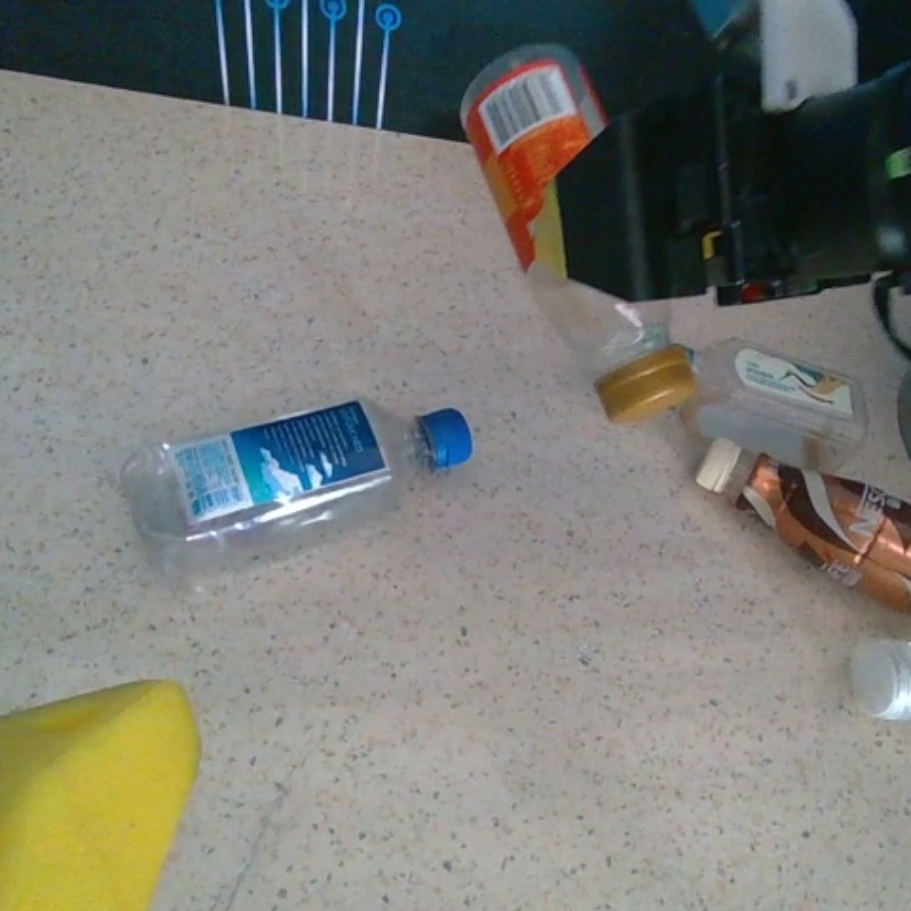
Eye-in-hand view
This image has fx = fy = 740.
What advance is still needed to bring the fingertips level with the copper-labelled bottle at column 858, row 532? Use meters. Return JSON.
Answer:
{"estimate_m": 0.281}
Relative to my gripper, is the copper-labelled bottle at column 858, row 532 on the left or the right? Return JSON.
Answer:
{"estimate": "right"}
